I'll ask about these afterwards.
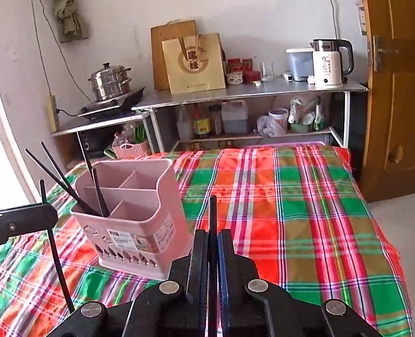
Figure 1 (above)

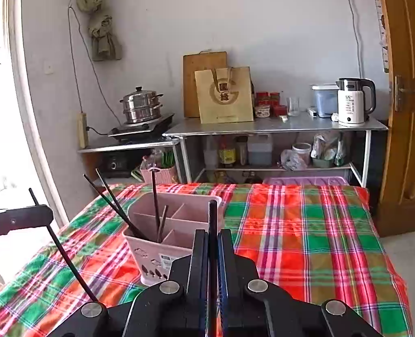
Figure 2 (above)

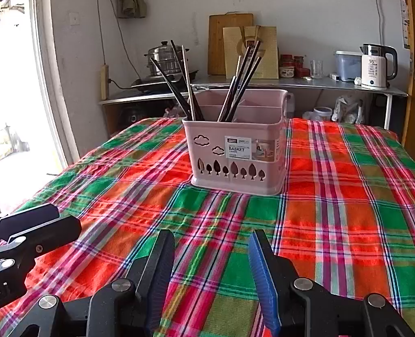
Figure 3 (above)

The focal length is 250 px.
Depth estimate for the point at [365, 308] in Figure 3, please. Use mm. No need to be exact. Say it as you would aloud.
Fifty-nine millimetres.
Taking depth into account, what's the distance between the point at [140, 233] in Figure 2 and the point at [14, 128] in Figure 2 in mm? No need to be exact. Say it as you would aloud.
One thousand three hundred ninety-two millimetres.
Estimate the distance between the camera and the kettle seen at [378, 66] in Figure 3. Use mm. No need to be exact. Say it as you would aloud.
Nine hundred sixty-five millimetres.
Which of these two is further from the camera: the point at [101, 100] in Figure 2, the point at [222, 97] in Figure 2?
The point at [101, 100] in Figure 2.
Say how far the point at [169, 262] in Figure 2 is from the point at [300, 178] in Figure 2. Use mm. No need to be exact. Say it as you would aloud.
One thousand three hundred thirty-one millimetres.
